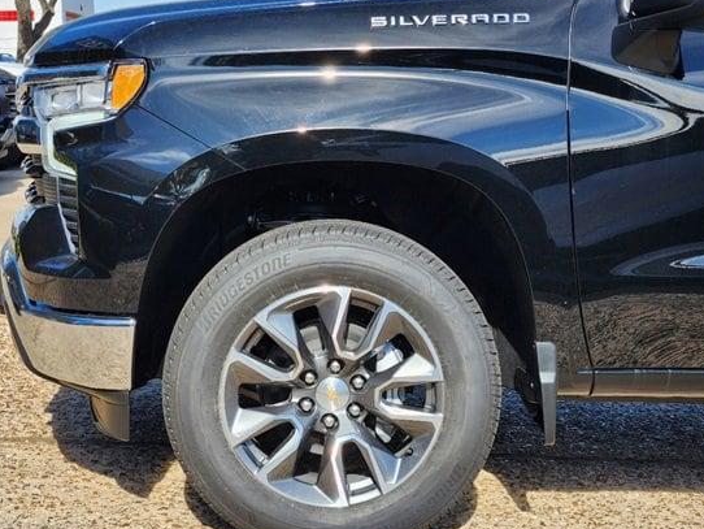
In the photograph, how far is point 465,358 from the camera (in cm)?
285

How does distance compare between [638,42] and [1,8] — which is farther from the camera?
[1,8]

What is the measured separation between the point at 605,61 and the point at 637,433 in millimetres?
1775

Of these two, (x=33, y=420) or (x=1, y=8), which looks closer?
(x=33, y=420)

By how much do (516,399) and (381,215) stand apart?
60.7 inches

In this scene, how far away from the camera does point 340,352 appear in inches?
113

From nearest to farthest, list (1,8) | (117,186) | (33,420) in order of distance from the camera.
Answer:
(117,186) < (33,420) < (1,8)

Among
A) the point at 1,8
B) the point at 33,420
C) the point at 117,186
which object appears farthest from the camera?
the point at 1,8

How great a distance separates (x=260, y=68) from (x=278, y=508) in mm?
1218

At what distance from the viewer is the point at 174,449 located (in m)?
2.90

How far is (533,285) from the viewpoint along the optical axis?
9.43 ft

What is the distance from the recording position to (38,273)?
2.99 m

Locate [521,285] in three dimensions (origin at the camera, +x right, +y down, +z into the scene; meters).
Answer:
(0.48, 0.06, 2.94)

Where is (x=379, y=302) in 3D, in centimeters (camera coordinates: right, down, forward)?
(8, 10, 287)

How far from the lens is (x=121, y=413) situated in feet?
9.93

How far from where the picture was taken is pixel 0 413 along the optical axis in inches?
164

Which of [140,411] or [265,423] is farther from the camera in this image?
[140,411]

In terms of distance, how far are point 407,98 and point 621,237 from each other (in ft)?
2.29

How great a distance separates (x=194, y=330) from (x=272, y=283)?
0.82ft

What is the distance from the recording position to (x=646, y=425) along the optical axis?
4.17m

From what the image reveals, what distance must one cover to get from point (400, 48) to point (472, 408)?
1.01m

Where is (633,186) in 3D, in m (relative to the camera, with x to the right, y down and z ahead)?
(0.76, -0.21, 2.83)

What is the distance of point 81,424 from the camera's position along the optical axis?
406 centimetres
